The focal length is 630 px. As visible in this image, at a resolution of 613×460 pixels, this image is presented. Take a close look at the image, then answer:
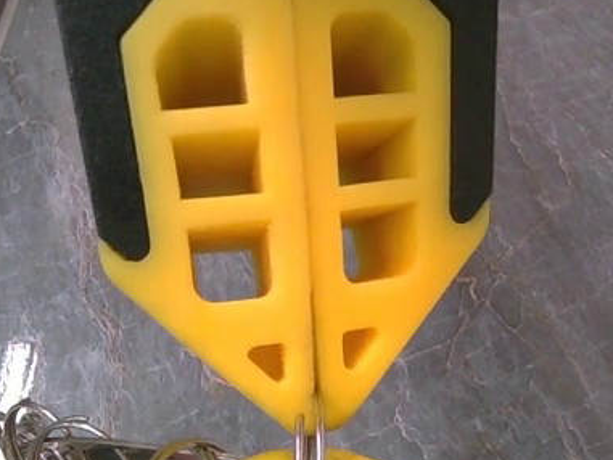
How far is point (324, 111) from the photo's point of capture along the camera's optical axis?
3.11 inches

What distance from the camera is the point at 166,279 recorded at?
0.08 m

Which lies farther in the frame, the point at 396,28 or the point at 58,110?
the point at 58,110

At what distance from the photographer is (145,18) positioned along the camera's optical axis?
0.07m

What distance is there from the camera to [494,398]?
25.4 cm

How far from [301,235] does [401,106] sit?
0.068 ft

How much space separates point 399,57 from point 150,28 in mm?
32

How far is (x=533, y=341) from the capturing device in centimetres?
27.0

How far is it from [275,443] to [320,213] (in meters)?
0.18

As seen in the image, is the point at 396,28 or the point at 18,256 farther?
the point at 18,256

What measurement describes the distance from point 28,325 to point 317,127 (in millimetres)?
221

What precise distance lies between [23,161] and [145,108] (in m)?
0.27

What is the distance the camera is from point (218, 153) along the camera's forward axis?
81 millimetres

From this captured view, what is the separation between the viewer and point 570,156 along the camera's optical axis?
1.108ft

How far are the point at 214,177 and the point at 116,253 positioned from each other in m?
0.02

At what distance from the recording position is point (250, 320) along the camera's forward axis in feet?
0.27

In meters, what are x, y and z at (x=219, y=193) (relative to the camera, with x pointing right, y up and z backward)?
(-0.013, 0.005, -0.093)

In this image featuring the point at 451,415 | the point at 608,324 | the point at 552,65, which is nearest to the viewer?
the point at 451,415

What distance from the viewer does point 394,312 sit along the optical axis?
0.09 m

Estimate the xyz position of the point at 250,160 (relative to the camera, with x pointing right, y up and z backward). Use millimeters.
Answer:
(-8, 9, -84)

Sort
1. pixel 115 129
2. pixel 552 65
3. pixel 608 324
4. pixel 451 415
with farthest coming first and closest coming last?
pixel 552 65
pixel 608 324
pixel 451 415
pixel 115 129

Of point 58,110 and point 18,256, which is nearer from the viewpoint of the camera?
point 18,256

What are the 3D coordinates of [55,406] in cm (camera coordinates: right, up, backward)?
(-9.7, -6.8, -24.1)
